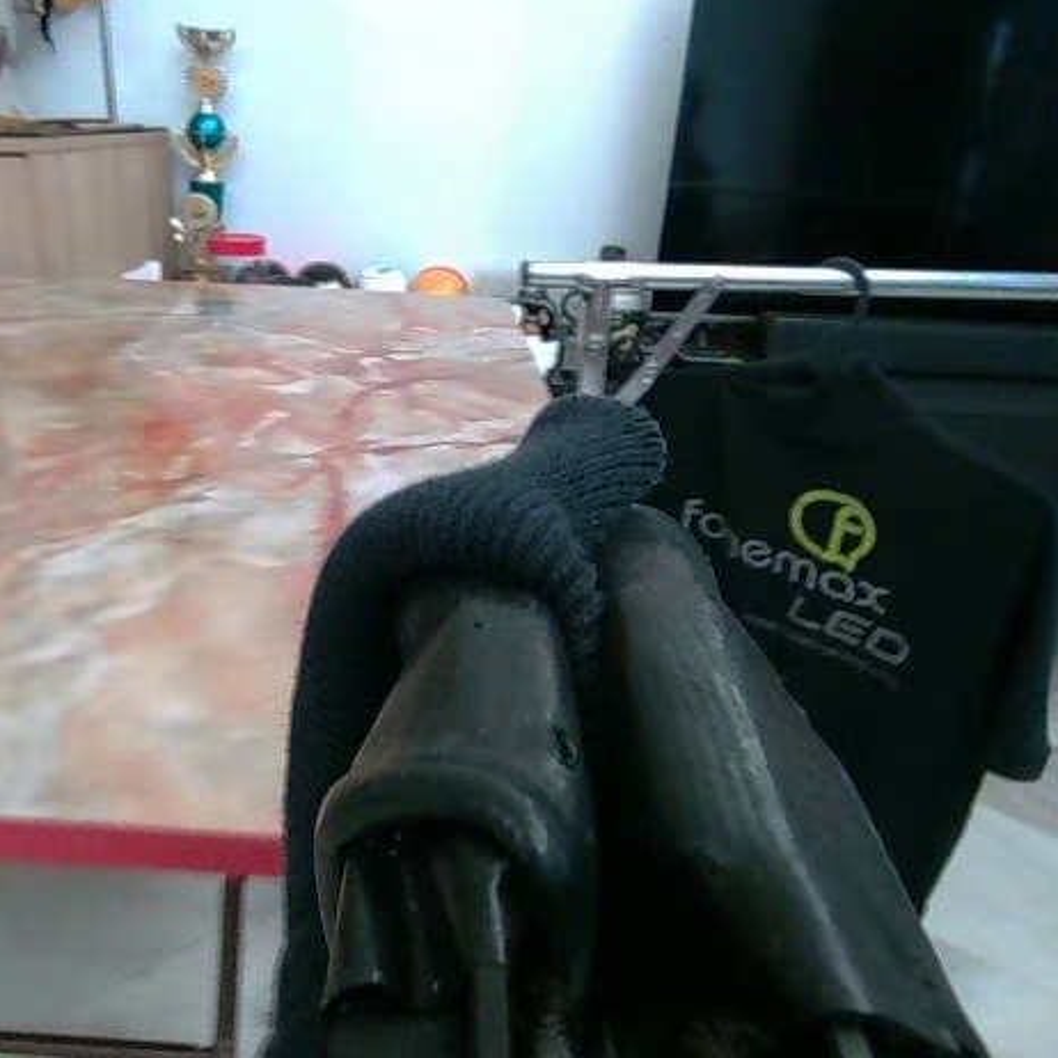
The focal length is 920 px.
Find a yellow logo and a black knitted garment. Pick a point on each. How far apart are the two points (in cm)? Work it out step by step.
Yellow logo: at (850, 541), depth ≈ 76.9 cm
Black knitted garment: at (520, 520), depth ≈ 7.6 cm
Difference across the image ≈ 37.0 cm
Depth difference = 76.9 - 7.6 = 69.3 cm
Distance = √(difference across the image² + depth difference²) = √(37.0² + 69.3²) = 78.6 cm
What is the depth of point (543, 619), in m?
0.073
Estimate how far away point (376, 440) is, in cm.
56.4
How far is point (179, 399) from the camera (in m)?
0.622
